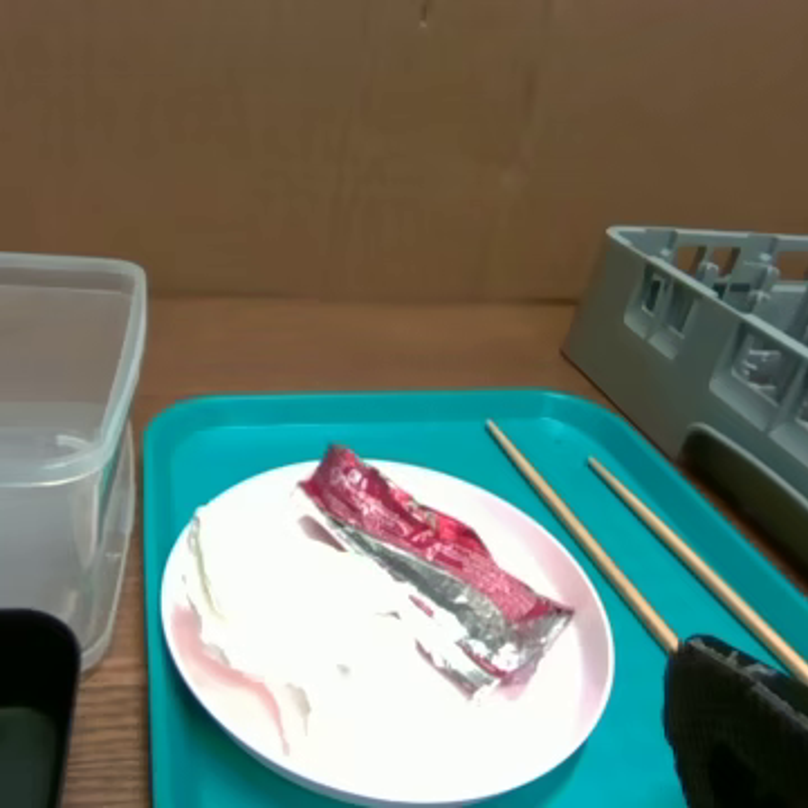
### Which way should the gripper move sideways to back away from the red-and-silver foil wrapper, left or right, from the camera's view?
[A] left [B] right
A

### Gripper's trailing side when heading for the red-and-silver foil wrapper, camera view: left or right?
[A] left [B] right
A

